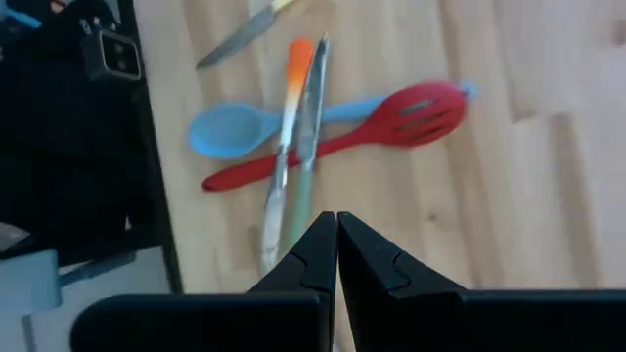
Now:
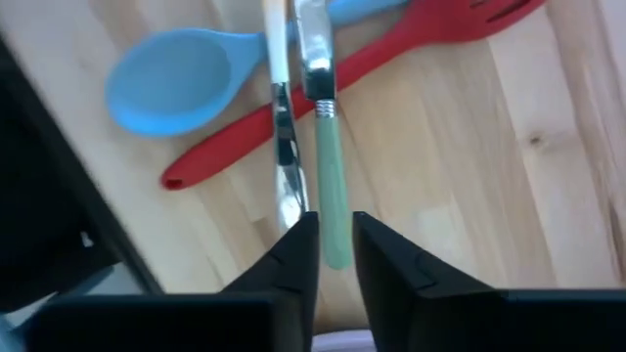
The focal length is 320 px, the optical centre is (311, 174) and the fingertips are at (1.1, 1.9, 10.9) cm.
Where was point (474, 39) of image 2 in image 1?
[402, 146]
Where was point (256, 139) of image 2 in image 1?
[264, 173]
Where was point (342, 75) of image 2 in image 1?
[321, 149]
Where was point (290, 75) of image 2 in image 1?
[291, 142]
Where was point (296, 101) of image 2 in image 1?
[291, 157]
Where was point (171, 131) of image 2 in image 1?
[217, 156]
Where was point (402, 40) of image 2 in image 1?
[362, 136]
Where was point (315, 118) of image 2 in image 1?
[299, 170]
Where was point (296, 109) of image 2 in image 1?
[290, 161]
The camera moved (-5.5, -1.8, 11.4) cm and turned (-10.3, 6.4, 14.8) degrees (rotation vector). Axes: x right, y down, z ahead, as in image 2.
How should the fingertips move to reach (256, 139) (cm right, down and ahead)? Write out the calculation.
Same point in image 1: (264, 173)
Lens distortion: small
Corrected for the turn = (264, 173) rotated by (10.3, -6.4, -14.8) degrees = (220, 132)
Parallax in x = 220 - 256 = -36 px
Pixels from centre = 220 - 311 = -91 px
Depth = (focal length * move right - pixels from centre * move ahead) / parallax = (320 * (-5.5) - (-91) * 11.4) / (-36) = (-1760 - (-1037.4)) / (-36) = -722.6 / (-36) = 20.1 cm
Right of the camera = (x - centre x) * depth / focal length = (256 - 311) * 20.1 / 320 = -3.5 cm
Down from the camera = (y - centre y) * depth / focal length = (139 - 174) * 20.1 / 320 = -2.2 cm
From the fingertips = (right, down, depth) - fingertips = (-3.5, -2.2, 20.1) - (1.1, 1.9, 10.9) = (-4.6, -4.1, 9.2) cm
Between the fingers? no
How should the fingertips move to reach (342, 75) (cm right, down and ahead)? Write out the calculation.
Same point in image 1: (321, 149)
Lens distortion: small
Corrected for the turn = (321, 149) rotated by (10.3, -6.4, -14.8) degrees = (271, 93)
Parallax in x = 271 - 342 = -71 px
Pixels from centre = 271 - 311 = -40 px
Depth = (focal length * move right - pixels from centre * move ahead) / parallax = (320 * (-5.5) - (-40) * 11.4) / (-71) = (-1760 - (-456)) / (-71) = -1304 / (-71) = 18.4 cm
Right of the camera = (x - centre x) * depth / focal length = (342 - 311) * 18.4 / 320 = 1.8 cm
Down from the camera = (y - centre y) * depth / focal length = (75 - 174) * 18.4 / 320 = -5.7 cm
From the fingertips = (right, down, depth) - fingertips = (1.8, -5.7, 18.4) - (1.1, 1.9, 10.9) = (0.7, -7.6, 7.5) cm
Between the fingers? no
